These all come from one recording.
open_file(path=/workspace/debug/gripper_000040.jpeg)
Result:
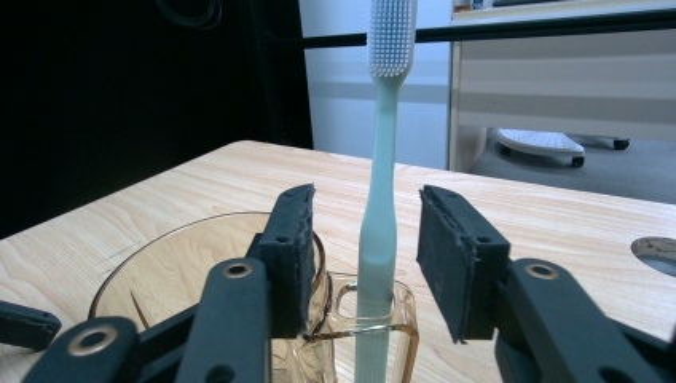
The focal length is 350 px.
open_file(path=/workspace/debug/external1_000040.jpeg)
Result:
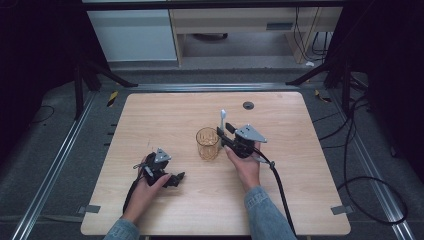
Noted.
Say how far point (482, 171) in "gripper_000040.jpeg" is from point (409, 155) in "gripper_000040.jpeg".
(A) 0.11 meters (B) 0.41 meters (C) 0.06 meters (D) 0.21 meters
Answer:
(B)
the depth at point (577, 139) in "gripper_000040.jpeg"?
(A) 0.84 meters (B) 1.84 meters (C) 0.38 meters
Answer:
(B)
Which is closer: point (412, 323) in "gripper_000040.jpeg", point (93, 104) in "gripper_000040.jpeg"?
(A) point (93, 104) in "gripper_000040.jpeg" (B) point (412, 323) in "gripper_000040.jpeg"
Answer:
(B)
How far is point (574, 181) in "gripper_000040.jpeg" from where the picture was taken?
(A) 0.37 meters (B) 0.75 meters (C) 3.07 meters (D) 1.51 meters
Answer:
(D)
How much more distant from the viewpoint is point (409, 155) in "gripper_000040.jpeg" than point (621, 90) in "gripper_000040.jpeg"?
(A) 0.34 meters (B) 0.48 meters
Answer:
(B)
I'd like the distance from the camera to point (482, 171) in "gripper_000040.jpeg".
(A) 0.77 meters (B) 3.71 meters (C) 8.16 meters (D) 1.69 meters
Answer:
(D)
